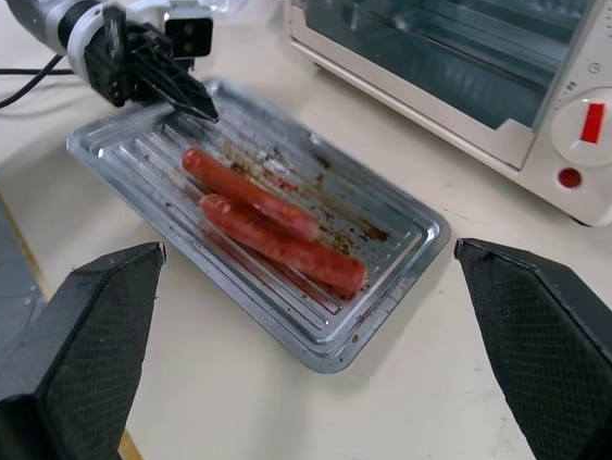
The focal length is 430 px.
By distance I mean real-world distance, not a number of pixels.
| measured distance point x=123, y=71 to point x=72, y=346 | 30.4 cm |
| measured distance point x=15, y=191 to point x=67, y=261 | 10.0 cm |
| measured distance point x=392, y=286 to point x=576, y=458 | 19.1 cm |
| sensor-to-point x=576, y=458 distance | 6.5 cm |
